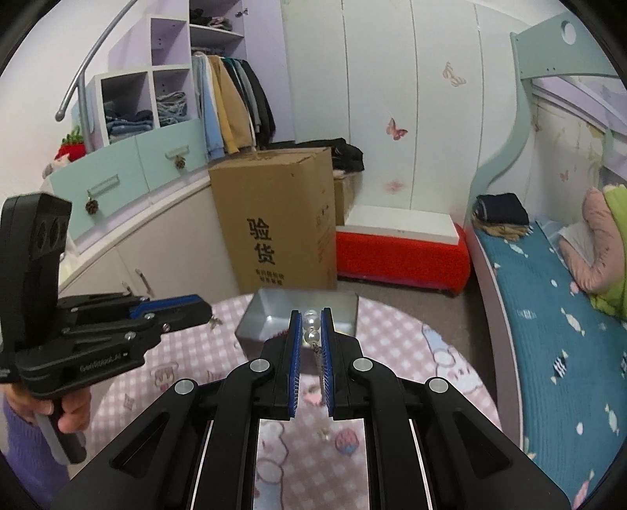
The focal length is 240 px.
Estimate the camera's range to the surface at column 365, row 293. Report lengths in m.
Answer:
1.423
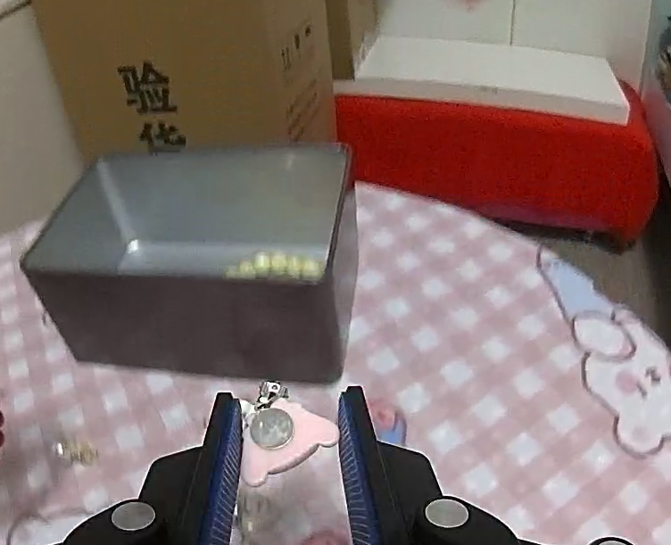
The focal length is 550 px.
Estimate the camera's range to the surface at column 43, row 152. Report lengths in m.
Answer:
0.953
